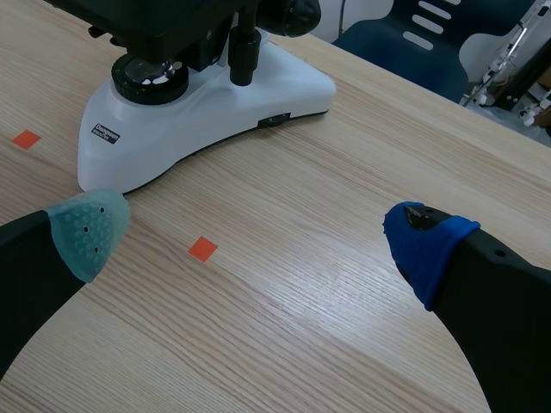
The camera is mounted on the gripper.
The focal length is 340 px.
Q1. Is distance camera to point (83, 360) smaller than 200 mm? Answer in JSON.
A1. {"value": false}

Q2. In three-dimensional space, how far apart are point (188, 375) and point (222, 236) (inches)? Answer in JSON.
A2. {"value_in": 4.7}

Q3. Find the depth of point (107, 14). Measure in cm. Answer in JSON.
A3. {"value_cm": 17.7}

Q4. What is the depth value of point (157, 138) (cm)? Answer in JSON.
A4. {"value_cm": 29.1}

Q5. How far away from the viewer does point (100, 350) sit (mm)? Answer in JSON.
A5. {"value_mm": 249}

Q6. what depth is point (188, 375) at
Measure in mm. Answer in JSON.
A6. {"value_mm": 250}

